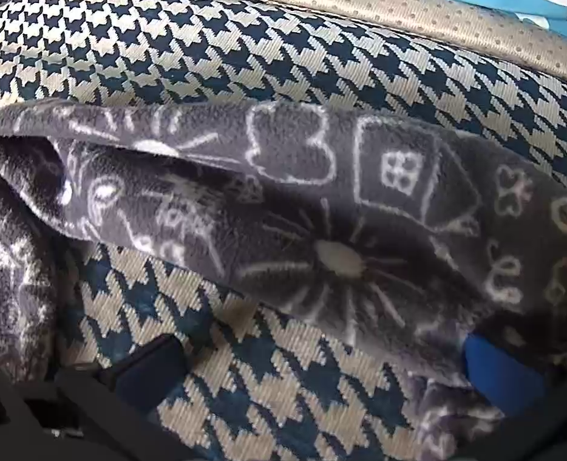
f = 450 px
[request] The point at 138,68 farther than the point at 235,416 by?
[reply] around 0.081 m
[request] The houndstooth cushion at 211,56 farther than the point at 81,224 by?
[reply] around 0.071 m
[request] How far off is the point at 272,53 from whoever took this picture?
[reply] around 0.223 m
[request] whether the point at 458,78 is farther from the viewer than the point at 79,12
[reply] no
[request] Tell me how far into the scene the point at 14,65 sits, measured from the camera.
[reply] around 0.226 m
